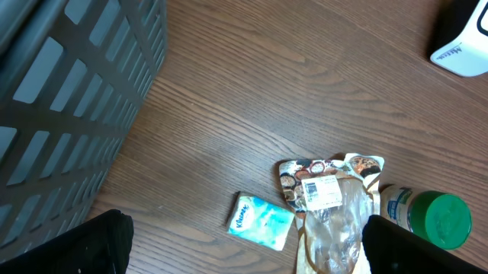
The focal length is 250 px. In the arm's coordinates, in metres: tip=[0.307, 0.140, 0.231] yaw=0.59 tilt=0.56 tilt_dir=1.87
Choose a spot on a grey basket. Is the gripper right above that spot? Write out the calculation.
Grey basket: pixel (84, 46)
Spot straight below the gripper: (211, 177)
Offset right in the picture ≈ -0.077 m
Offset up in the picture ≈ 0.081 m
Picture right, in the arm's axes = (cos(yaw), sin(yaw)) = (cos(0.59), sin(0.59)) = (0.831, 0.556)
Picture up, in the arm's axes = (-sin(yaw), cos(yaw)) = (-0.556, 0.831)
Move = offset right × picture right + offset up × picture up = -0.077 × (0.831, 0.556) + 0.081 × (-0.556, 0.831) = (-0.109, 0.024) m
Goal = tip + move = (0.307, 0.140) + (-0.109, 0.024) = (0.198, 0.164) m
Length of the move = √((-0.109)² + 0.024²) = 0.112 m
Lined up (within 0.02 m)? 0.112 ≥ 0.02, so no
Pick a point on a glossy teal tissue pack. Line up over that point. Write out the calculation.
Glossy teal tissue pack: pixel (260, 221)
Spot straight below the gripper: (211, 177)
Offset right in the picture ≈ 0.060 m
Offset up in the picture ≈ -0.053 m
Picture right, in the arm's axes = (cos(yaw), sin(yaw)) = (cos(0.59), sin(0.59)) = (0.831, 0.556)
Picture up, in the arm's axes = (-sin(yaw), cos(yaw)) = (-0.556, 0.831)
Move = offset right × picture right + offset up × picture up = 0.060 × (0.831, 0.556) + (-0.053) × (-0.556, 0.831) = (0.079, -0.011) m
Goal = tip + move = (0.307, 0.140) + (0.079, -0.011) = (0.386, 0.129) m
Length of the move = √(0.079² + (-0.011)²) = 0.080 m
Already lined up (within 0.02 m)? 0.080 ≥ 0.02, so no
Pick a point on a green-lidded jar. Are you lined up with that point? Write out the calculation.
Green-lidded jar: pixel (431, 212)
Spot straight below the gripper: (211, 177)
Offset right in the picture ≈ 0.252 m
Offset up in the picture ≈ -0.037 m
Picture right, in the arm's axes = (cos(yaw), sin(yaw)) = (cos(0.59), sin(0.59)) = (0.831, 0.556)
Picture up, in the arm's axes = (-sin(yaw), cos(yaw)) = (-0.556, 0.831)
Move = offset right × picture right + offset up × picture up = 0.252 × (0.831, 0.556) + (-0.037) × (-0.556, 0.831) = (0.230, 0.109) m
Goal = tip + move = (0.307, 0.140) + (0.230, 0.109) = (0.537, 0.249) m
Length of the move = √(0.230² + 0.109²) = 0.255 m
Lined up (within 0.02 m)? 0.255 ≥ 0.02, so no
